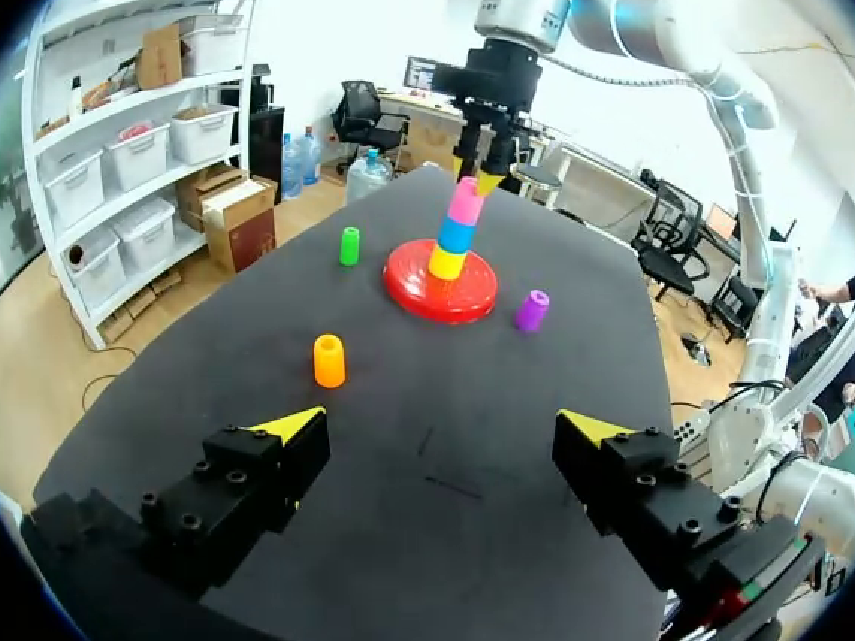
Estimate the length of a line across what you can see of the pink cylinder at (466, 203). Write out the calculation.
Physical span ≈ 5.6 cm
Edges: (460, 221), (475, 180)
Apparent span = √((475 - 460)² + (221 - 180)²) = 44 px
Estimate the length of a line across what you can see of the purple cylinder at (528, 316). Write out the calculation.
Physical span ≈ 6.2 cm
Edges: (522, 330), (541, 292)
Apparent span = √((541 - 522)² + (330 - 292)²) = 42 px
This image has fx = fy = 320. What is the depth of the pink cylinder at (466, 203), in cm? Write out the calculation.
Depth = focal length × physical span / apparent span = 320 × 5.6 / 44 = 40.7 cm
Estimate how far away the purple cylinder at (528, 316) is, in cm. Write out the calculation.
Depth = focal length × physical span / apparent span = 320 × 6.2 / 42 = 47.2 cm
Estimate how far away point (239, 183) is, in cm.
125.6
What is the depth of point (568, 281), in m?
0.591
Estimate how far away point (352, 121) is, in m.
2.066
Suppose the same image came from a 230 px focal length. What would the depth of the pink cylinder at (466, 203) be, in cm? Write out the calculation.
Depth = focal length × physical span / apparent span = 230 × 5.6 / 44 = 29.3 cm
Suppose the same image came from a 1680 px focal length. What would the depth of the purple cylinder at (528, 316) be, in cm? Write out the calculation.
Depth = focal length × physical span / apparent span = 1680 × 6.2 / 42 = 248.0 cm
